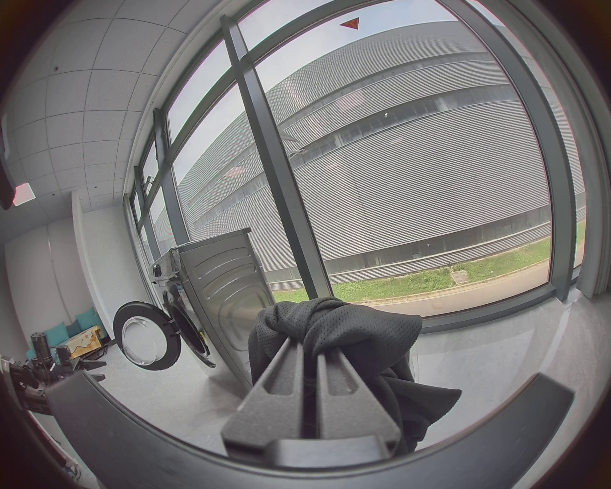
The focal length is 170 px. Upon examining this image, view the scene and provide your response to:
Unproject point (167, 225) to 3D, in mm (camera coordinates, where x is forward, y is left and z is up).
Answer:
(1902, 1944, 258)

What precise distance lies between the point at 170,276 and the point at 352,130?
1.008 metres

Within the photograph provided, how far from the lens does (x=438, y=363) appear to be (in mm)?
518

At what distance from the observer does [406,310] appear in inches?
32.14

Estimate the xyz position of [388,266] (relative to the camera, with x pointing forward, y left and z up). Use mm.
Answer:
(811, -434, -119)

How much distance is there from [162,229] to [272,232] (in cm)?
223.6

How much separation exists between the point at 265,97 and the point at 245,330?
4.350 ft

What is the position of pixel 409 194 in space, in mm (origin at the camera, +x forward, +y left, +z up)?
(676, -482, 231)

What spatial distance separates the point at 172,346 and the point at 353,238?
48.14 inches

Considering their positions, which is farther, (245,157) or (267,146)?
(245,157)

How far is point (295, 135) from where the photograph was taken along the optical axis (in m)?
0.830

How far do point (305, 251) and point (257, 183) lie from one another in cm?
56.3

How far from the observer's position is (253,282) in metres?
0.756

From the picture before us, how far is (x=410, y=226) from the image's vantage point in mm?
709

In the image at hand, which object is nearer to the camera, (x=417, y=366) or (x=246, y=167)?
(x=417, y=366)

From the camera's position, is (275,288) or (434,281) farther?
(275,288)

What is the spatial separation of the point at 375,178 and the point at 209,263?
820mm

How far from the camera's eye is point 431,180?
615 millimetres

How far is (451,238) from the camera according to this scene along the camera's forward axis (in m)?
0.632

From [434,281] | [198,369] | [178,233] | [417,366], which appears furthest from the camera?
[178,233]

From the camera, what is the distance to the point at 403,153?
25.05 inches

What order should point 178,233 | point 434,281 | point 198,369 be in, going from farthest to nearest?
point 178,233 > point 198,369 > point 434,281

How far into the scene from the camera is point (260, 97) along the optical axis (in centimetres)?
79.9
